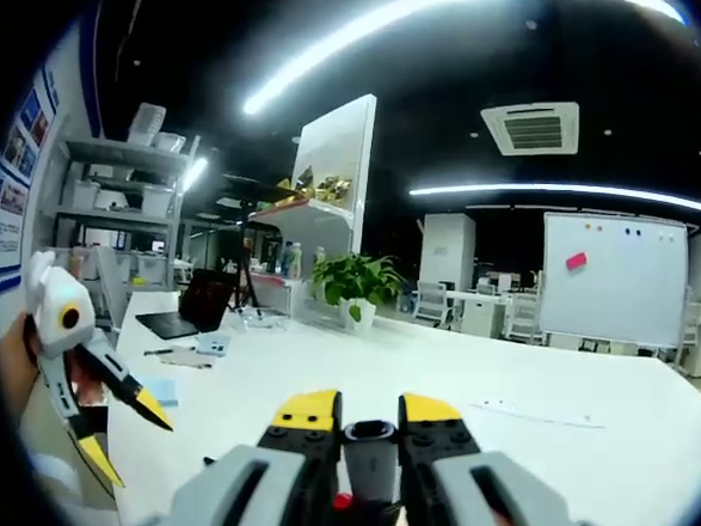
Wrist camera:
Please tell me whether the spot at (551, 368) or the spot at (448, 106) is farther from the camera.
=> the spot at (448, 106)
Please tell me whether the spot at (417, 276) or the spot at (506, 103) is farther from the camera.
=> the spot at (417, 276)
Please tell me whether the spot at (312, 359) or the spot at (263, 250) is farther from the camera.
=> the spot at (263, 250)
